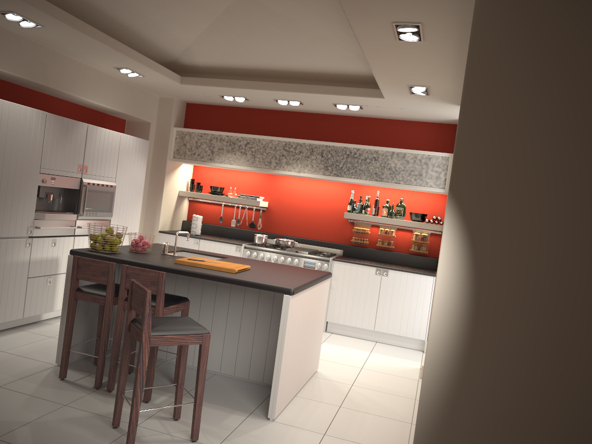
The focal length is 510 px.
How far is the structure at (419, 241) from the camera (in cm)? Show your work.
Endpoints: (422, 230), (418, 253)
Physical size ≈ 33.6 cm
Size in the image = √((422 - 418)² + (253 - 230)²) = 23 px
Depth = focal length × physical size / size in the image = 510 × 33.6 / 23 = 745.0 cm
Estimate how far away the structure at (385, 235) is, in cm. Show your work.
Endpoints: (388, 225), (385, 248)
Physical size ≈ 33.6 cm
Size in the image = √((388 - 385)² + (248 - 225)²) = 23 px
Depth = focal length × physical size / size in the image = 510 × 33.6 / 23 = 745.0 cm
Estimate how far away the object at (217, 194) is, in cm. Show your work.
Endpoints: (209, 193), (223, 194)
Physical size ≈ 22.5 cm
Size in the image = √((223 - 209)² + (194 - 193)²) = 14 px
Depth = focal length × physical size / size in the image = 510 × 22.5 / 14 = 819.6 cm
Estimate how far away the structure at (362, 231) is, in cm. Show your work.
Endpoints: (360, 221), (360, 244)
Physical size ≈ 34.9 cm
Size in the image = 244 - 221 = 23 px
Depth = focal length × physical size / size in the image = 510 × 34.9 / 23 = 773.9 cm
